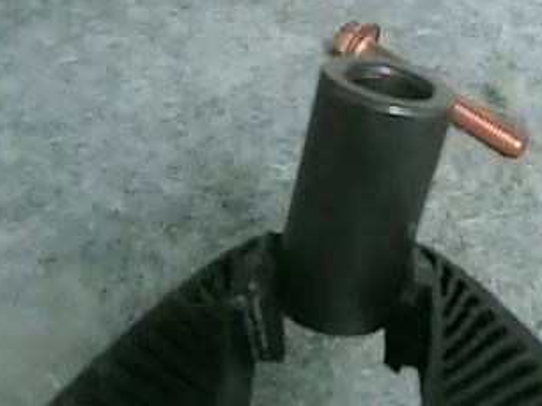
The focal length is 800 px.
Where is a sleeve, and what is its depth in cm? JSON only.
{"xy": [360, 187], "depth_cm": 10.5}
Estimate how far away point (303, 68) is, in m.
0.28
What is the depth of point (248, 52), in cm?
28.2
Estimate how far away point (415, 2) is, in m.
0.31
